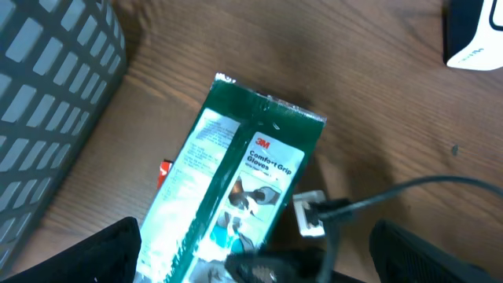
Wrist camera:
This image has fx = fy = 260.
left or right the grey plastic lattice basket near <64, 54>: Left.
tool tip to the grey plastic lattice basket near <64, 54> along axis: 5 inches.
